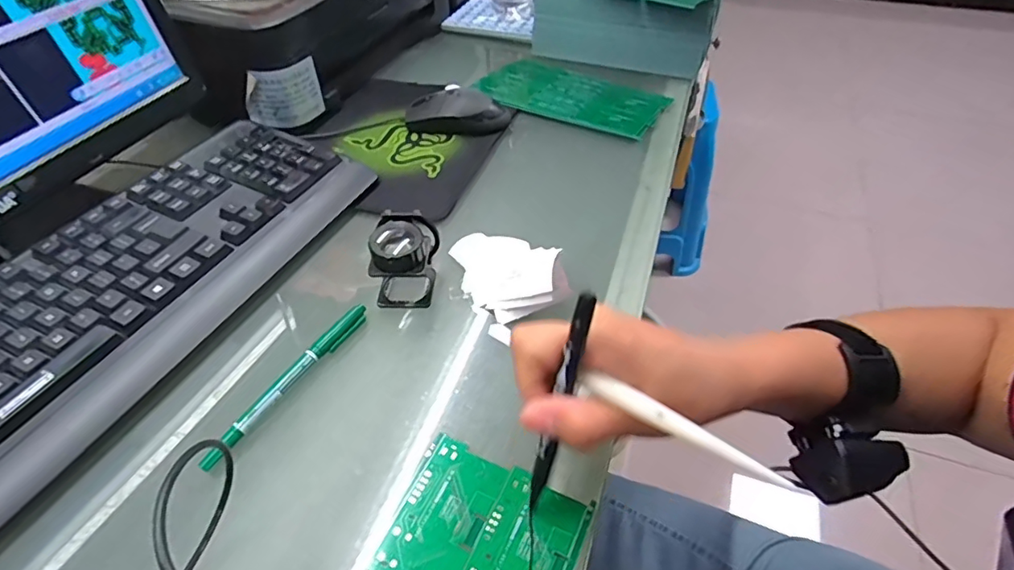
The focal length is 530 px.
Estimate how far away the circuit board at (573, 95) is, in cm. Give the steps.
Opposite edges: (486, 75), (655, 121)
True span across the view ≈ 21.4 cm
Span in the image = √((655 − 486)² + (121 − 75)²) = 175 px
Depth = focal length × true span ÷ span in the image = 530 × 21.4 ÷ 175 = 64.8 cm
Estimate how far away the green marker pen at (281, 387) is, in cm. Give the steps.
Opposite edges: (199, 467), (366, 307)
True span across the view ≈ 15.3 cm
Span in the image = √((366 − 199)² + (467 − 307)²) = 231 px
Depth = focal length × true span ÷ span in the image = 530 × 15.3 ÷ 231 = 35.1 cm
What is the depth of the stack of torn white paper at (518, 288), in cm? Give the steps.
Opposite edges: (451, 247), (509, 342)
True span across the view ≈ 8.6 cm
Span in the image = √((509 − 451)² + (342 − 247)²) = 111 px
Depth = focal length × true span ÷ span in the image = 530 × 8.6 ÷ 111 = 41.1 cm
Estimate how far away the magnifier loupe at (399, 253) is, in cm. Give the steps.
Opposite edges: (403, 212), (403, 308)
True span across the view ≈ 7.3 cm
Span in the image = 308 − 212 = 96 px
Depth = focal length × true span ÷ span in the image = 530 × 7.3 ÷ 96 = 40.3 cm
